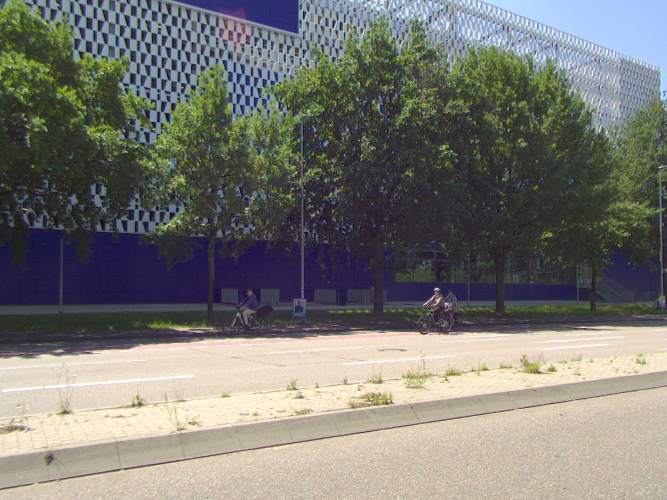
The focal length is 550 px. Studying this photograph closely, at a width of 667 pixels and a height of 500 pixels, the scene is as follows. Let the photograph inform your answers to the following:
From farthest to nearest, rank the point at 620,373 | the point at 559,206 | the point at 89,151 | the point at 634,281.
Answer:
the point at 634,281 > the point at 559,206 > the point at 89,151 > the point at 620,373

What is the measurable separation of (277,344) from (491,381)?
9387mm

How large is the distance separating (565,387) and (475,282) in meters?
49.5

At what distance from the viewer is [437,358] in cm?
1121

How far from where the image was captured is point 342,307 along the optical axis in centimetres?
3561

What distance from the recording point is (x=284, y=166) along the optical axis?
27.6 metres

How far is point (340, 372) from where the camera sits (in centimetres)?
908

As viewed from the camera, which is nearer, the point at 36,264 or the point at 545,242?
the point at 36,264

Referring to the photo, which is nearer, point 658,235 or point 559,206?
point 559,206

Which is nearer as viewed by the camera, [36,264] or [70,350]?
[70,350]

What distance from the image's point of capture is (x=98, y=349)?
550 inches

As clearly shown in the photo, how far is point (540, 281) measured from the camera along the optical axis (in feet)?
199

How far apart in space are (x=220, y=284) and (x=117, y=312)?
43.8ft

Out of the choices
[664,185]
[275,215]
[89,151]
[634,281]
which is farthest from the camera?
[634,281]

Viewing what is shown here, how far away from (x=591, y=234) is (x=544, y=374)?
32813 millimetres

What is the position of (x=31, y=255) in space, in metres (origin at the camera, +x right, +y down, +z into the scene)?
(-19.14, 0.37, 34.38)

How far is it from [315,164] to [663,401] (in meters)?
25.9

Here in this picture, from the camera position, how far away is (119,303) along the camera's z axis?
34237 millimetres

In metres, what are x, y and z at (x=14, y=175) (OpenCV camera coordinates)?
(-12.15, -2.69, 20.72)

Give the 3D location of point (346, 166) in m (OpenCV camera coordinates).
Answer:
(0.61, -3.97, 27.68)

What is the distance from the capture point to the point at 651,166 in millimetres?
46393

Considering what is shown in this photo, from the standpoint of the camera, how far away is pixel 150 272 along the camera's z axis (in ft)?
126

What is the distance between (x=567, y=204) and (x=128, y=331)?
2458cm
